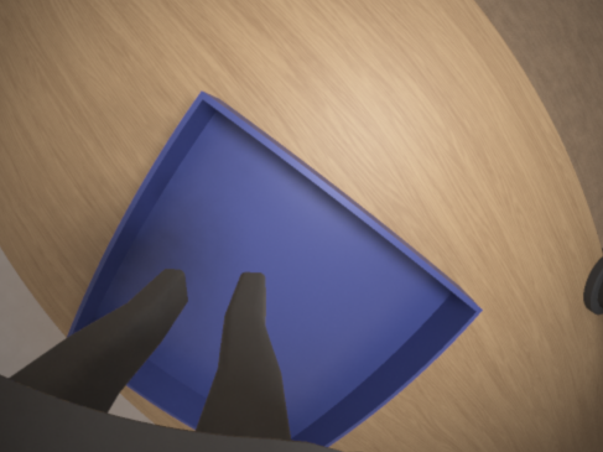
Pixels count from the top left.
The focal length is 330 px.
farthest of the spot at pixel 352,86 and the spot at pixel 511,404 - The spot at pixel 511,404.
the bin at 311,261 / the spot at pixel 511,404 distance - 0.405 m.
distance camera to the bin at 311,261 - 0.325 m.
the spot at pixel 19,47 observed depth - 0.266 m.
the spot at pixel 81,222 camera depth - 0.323 m.
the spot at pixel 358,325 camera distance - 0.343 m.
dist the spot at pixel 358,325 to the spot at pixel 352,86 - 0.244 m.
